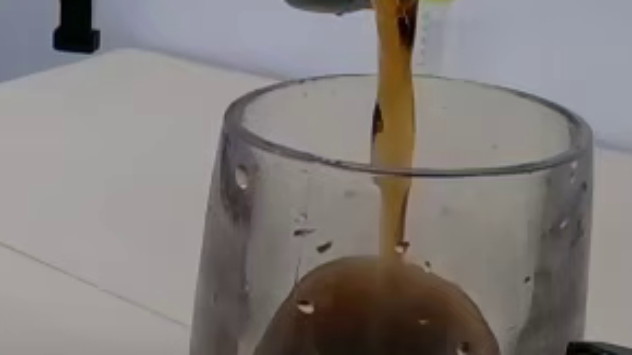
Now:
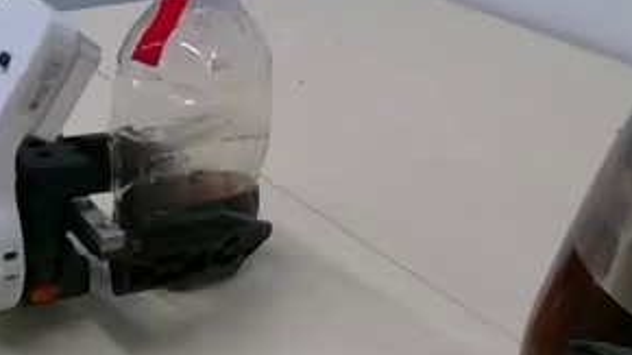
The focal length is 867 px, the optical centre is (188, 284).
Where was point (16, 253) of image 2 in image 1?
moved
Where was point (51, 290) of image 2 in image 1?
out of view
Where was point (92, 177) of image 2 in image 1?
moved
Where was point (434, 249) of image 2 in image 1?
hidden
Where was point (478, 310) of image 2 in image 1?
hidden
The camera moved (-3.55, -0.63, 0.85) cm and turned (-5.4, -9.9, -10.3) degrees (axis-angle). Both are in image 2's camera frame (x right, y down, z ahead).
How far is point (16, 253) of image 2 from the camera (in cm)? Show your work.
Match in image 1: it moved, so can't triangulate
Depth by eye: about 33.1 cm
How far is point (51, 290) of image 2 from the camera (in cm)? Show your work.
Match in image 1: out of view, so can't triangulate
Depth by eye: about 35.9 cm
